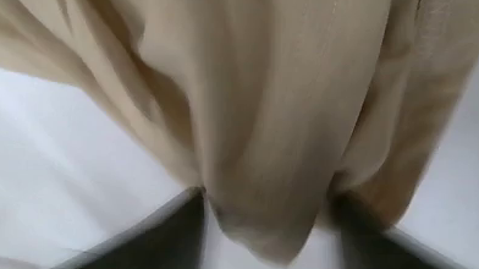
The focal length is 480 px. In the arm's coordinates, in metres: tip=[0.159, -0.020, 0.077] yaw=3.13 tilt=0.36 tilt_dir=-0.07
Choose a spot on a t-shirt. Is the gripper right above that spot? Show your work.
T-shirt: pixel (258, 31)
Spot straight below the gripper: (267, 199)
Offset right in the picture ≈ -0.010 m
Offset up in the picture ≈ 0.047 m
Picture right, in the arm's axes = (cos(yaw), sin(yaw)) = (cos(3.13), sin(3.13)) = (-1.000, 0.012)
Picture up, in the arm's axes = (-sin(yaw), cos(yaw)) = (-0.012, -1.000)
Move = offset right · picture right + offset up · picture up = -0.010 · (-1.000, 0.012) + 0.047 · (-0.012, -1.000) = (0.009, -0.047) m
Target = tip + move = (0.159, -0.020) + (0.009, -0.047) = (0.168, -0.067) m
Length of the move = √(0.009² + (-0.047)²) = 0.048 m
Lined up (within 0.02 m)? 0.048 ≥ 0.02, so no
